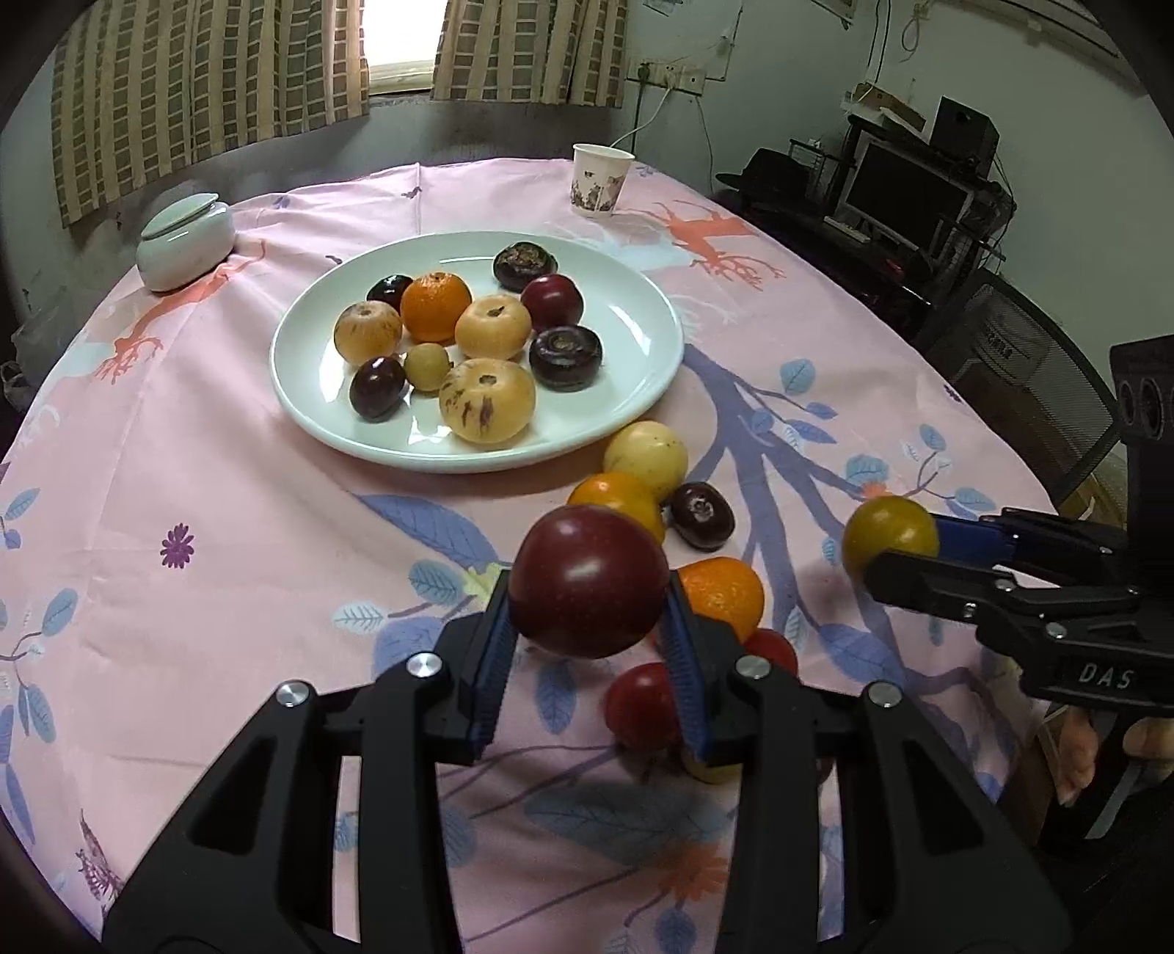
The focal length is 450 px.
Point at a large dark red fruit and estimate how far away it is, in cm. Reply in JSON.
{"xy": [588, 577], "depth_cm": 9.7}
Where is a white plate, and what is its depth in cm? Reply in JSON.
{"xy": [629, 312], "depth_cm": 30.3}
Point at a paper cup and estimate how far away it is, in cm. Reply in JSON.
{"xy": [601, 166], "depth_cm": 42.4}
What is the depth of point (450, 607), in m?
0.17
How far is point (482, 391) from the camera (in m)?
0.20
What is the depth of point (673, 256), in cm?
40.8
